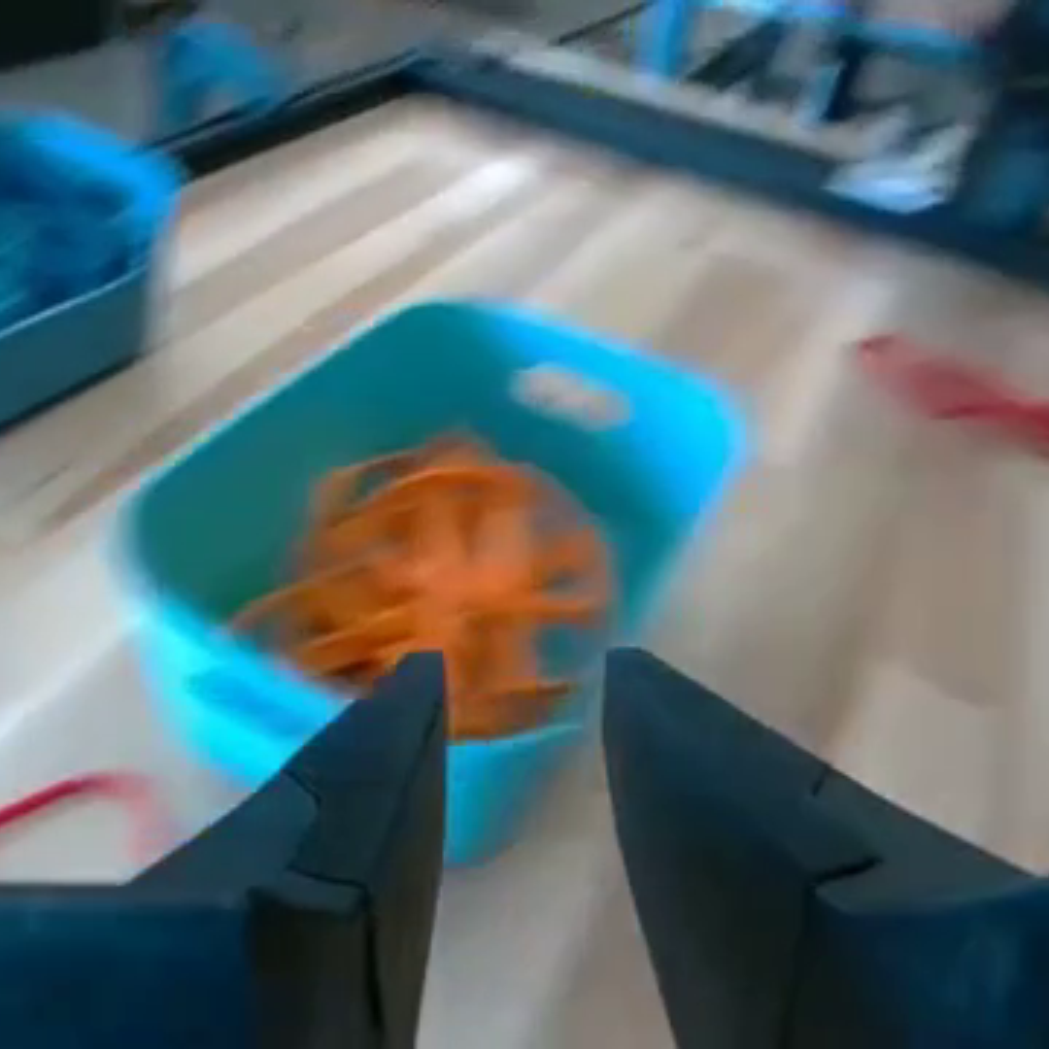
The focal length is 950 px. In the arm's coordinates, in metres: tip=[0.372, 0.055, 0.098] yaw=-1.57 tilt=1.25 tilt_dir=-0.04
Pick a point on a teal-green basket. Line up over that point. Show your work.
Teal-green basket: at (240, 546)
Going straight down, the gripper lands: below the picture
Error right in the picture ≈ -0.055 m
Error up in the picture ≈ 0.111 m
Picture right, in the arm's axes = (cos(yaw), sin(yaw)) = (cos(-1.57), sin(-1.57)) = (0.001, -1.000)
Picture up, in the arm's axes = (-sin(yaw), cos(yaw)) = (1.000, 0.001)
Move = error right × picture right + error up × picture up = -0.055 × (0.001, -1.000) + 0.111 × (1.000, 0.001) = (0.111, 0.055) m
New position = tip + move = (0.372, 0.055) + (0.111, 0.055) = (0.483, 0.110) m
Length of the move = √(0.111² + 0.055²) = 0.124 m
Lined up to begin with (within 0.02 m)? 0.124 ≥ 0.02, so no
